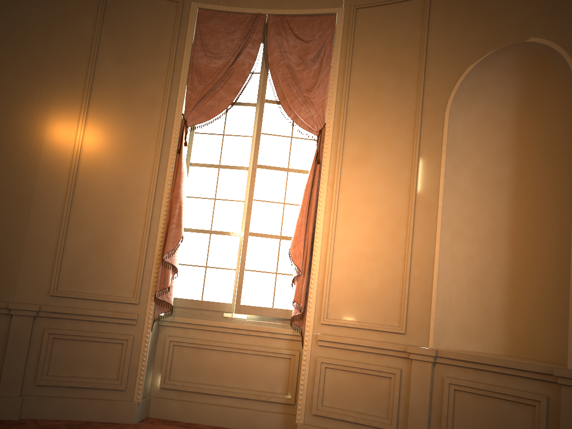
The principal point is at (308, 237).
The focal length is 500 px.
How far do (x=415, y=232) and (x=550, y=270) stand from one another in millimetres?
989

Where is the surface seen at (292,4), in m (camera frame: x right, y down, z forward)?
(-0.15, -2.14, 4.57)

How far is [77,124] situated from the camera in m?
4.24

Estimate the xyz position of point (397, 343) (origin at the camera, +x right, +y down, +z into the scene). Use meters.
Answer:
(0.67, 0.80, 3.75)

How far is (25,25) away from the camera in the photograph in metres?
4.14

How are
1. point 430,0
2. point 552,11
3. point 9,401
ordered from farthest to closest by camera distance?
1. point 430,0
2. point 9,401
3. point 552,11

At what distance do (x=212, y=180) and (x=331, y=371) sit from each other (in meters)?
2.04

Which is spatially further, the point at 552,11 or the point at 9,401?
the point at 9,401

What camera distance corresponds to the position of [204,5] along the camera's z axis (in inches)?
181

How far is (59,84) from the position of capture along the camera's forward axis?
13.8 ft

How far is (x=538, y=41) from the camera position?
3.49 metres

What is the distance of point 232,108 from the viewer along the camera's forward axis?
185 inches

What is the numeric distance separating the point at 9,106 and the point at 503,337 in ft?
14.2

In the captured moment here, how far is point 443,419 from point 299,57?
3235 millimetres

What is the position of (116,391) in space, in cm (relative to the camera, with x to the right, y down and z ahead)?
(-159, 128, 409)

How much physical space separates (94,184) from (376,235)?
2.43 meters

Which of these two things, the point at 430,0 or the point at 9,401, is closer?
the point at 9,401

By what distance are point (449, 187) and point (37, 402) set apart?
3652 mm

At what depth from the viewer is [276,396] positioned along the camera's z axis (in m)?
4.25

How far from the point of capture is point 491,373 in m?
3.32

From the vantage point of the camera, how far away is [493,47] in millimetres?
3714

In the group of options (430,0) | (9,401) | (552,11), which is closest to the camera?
(552,11)

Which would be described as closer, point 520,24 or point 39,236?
point 520,24
